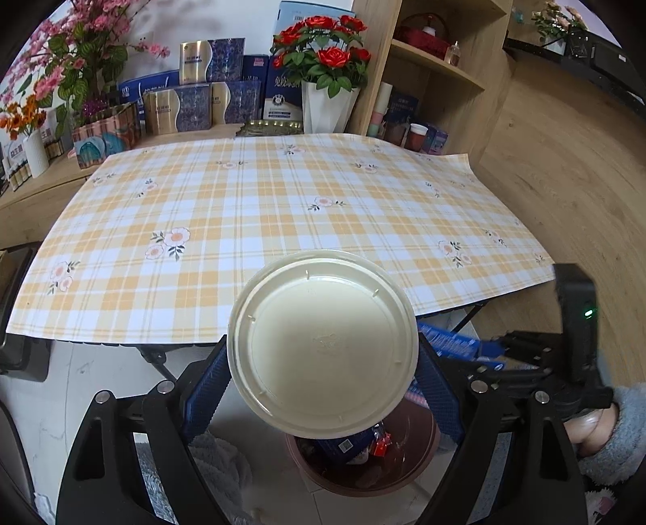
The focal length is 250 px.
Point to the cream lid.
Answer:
[323, 343]

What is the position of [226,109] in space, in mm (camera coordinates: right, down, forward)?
(-328, -552, 688)

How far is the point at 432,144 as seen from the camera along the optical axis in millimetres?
834

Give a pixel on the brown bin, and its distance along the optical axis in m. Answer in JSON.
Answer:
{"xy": [363, 468], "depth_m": 0.396}

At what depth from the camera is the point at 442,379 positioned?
0.250ft

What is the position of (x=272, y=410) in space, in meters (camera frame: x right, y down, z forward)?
(-0.020, 0.059, 0.090)

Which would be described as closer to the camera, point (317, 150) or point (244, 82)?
point (317, 150)

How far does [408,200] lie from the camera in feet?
1.564

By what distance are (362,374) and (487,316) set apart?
3.251 ft

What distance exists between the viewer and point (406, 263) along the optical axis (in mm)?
345

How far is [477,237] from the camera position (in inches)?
17.52

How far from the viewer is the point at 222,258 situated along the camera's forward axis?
0.949 ft

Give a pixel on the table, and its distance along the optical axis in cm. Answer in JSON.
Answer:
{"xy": [282, 210], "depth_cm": 37.4}

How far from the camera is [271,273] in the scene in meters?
0.110

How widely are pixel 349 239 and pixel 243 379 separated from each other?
28.5 centimetres

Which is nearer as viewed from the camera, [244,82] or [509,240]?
[509,240]

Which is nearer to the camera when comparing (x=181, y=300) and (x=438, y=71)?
(x=181, y=300)

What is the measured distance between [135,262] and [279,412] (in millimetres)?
284

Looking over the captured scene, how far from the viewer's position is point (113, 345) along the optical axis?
0.188 metres

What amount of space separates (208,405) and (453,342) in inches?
9.05
